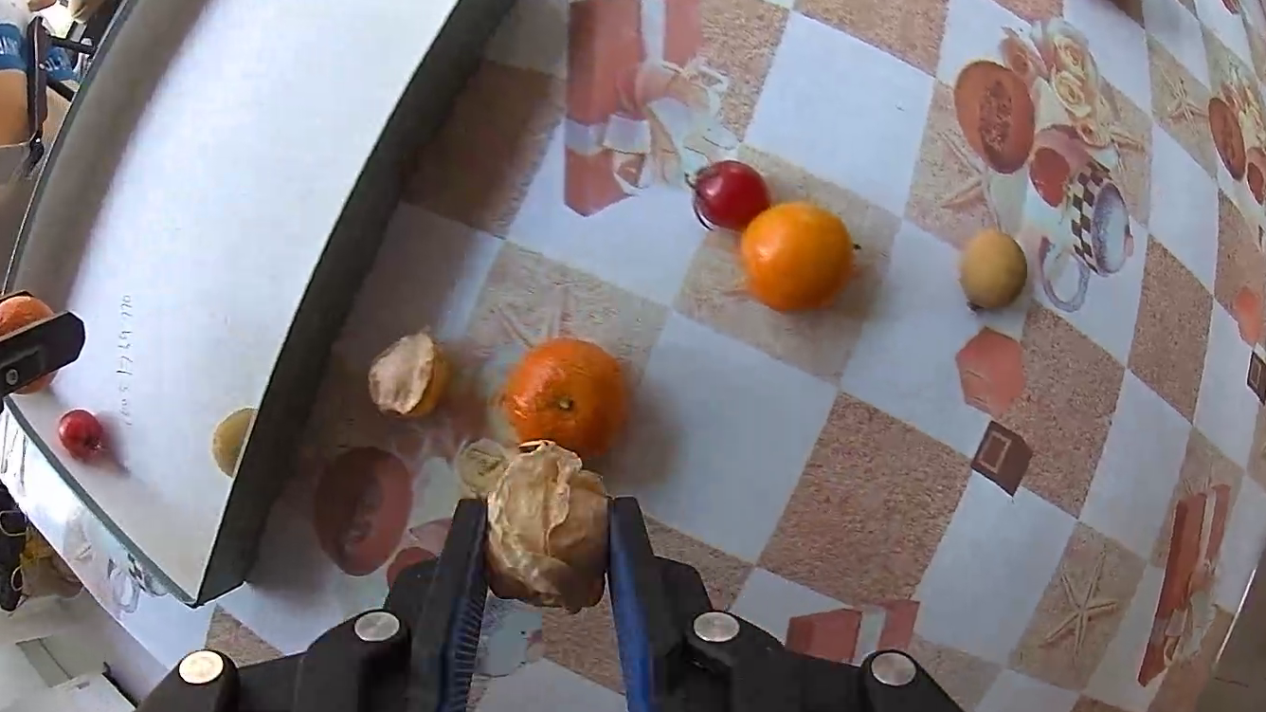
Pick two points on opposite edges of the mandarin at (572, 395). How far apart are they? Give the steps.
True span: about 3.7 cm
Edge pixels: (506, 379), (628, 410)
Apparent span = sqrt((628 - 506)^2 + (410 - 379)^2) = 126 px
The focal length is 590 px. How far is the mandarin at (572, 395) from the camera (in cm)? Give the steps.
Distance from the camera = focal length * true span / apparent span = 590 * 3.7 / 126 = 17.3 cm
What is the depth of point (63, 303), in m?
0.245
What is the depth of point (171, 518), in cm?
22.4
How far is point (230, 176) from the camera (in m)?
0.222
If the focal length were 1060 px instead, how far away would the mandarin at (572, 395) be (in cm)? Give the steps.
Distance from the camera = focal length * true span / apparent span = 1060 * 3.7 / 126 = 31.1 cm
